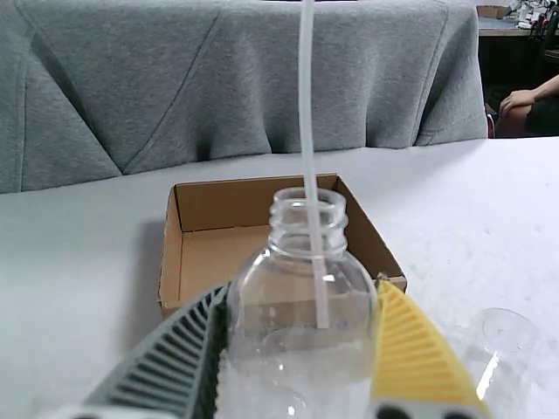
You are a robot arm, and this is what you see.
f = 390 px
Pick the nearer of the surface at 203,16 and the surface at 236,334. surface at 236,334
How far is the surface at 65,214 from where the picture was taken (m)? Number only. 0.435
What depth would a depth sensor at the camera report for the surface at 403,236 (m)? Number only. 0.427
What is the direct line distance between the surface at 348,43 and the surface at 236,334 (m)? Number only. 0.439
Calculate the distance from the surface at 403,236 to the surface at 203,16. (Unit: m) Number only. 0.312
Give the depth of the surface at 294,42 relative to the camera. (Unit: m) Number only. 0.453
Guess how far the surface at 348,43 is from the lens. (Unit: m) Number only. 0.465
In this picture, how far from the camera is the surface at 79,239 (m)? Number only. 0.395
